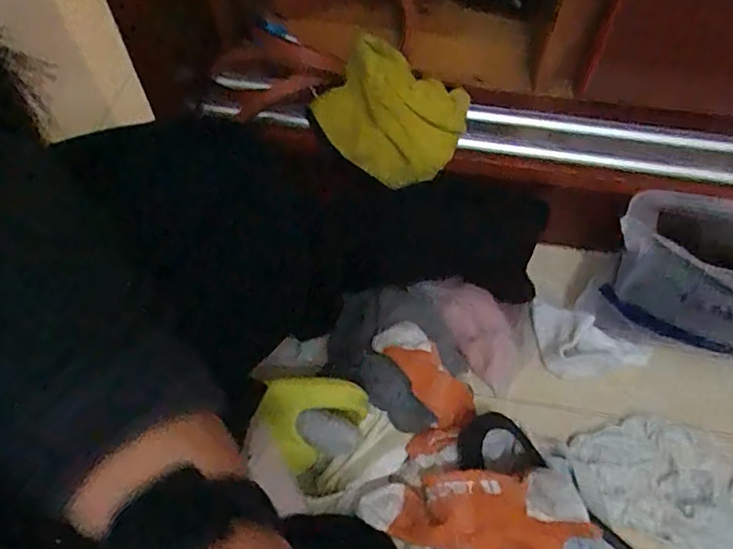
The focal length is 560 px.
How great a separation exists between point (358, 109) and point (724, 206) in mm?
339

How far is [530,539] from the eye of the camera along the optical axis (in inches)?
16.20

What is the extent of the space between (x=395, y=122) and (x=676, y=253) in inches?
10.39

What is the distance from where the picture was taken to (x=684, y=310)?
0.471 meters

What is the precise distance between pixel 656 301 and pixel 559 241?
14.3cm

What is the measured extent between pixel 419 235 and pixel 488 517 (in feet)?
0.887

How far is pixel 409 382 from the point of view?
0.477 m

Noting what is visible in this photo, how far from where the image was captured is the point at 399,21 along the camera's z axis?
2.052ft

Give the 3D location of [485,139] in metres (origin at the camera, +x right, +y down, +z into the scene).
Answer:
(0.114, -0.129, 0.539)

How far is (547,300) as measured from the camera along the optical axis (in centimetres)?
56.4

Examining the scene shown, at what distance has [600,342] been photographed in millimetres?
521

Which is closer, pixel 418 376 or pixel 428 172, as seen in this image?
pixel 418 376

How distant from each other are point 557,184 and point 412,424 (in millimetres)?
264

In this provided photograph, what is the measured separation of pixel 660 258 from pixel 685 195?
3.19 inches

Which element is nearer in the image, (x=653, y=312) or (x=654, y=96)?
(x=653, y=312)

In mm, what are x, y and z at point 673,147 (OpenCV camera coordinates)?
(292, -121, 535)

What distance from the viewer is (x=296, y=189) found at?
57.5cm

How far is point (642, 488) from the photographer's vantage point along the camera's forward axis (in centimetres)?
46.3

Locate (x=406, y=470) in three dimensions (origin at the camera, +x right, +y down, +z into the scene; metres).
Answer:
(0.033, 0.160, 0.459)

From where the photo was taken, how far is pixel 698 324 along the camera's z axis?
1.545ft
